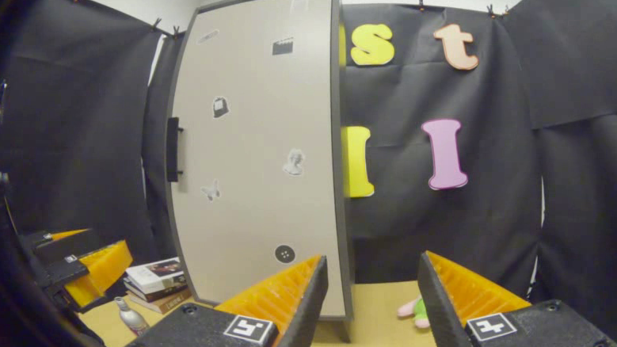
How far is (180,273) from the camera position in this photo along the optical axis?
0.740 m

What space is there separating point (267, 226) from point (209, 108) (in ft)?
0.980

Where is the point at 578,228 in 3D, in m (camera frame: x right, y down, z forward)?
(0.919, 0.256, 0.483)

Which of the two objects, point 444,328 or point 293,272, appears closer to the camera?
point 444,328

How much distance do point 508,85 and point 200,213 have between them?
3.729 ft

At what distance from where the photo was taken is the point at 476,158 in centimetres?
80.5

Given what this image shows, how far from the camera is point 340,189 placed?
0.454 m

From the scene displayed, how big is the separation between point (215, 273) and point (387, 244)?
64.2 cm

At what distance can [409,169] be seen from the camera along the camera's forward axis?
85.9 cm

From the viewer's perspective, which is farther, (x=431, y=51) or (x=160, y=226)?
(x=160, y=226)

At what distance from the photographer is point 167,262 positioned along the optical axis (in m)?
0.807

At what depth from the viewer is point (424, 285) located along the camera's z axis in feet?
0.403

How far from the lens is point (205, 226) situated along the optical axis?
506 mm

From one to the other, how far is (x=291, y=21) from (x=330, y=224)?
48.6 cm

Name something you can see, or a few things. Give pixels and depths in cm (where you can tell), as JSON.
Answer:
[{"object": "small silvery bottle", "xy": [131, 318]}, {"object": "cabinet", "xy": [258, 154], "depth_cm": 48.0}]

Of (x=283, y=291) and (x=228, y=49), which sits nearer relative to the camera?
(x=283, y=291)

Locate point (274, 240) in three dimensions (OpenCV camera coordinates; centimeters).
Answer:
(-7.1, 14.8, 48.3)

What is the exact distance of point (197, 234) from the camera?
510 mm
